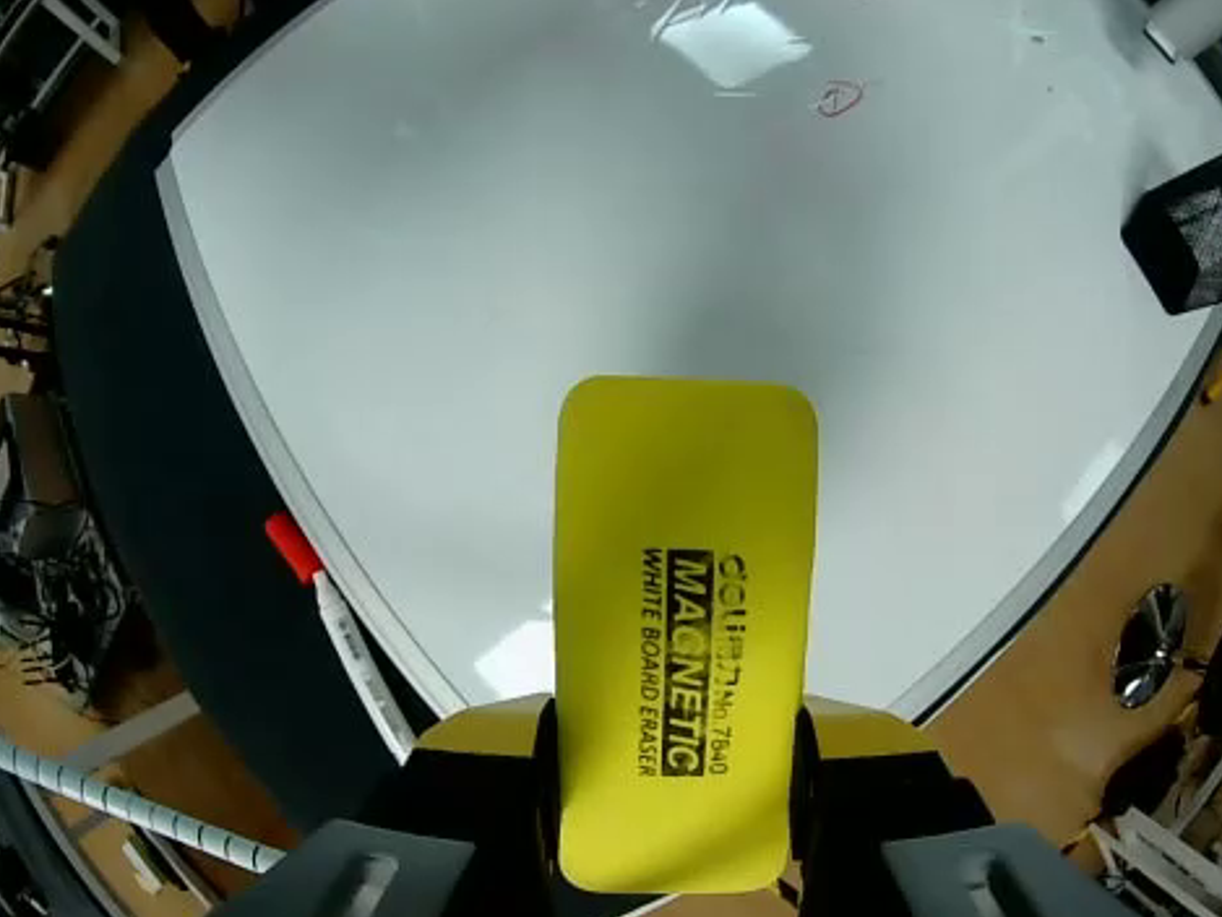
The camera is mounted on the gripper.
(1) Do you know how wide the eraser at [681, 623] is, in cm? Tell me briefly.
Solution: 4 centimeters wide.
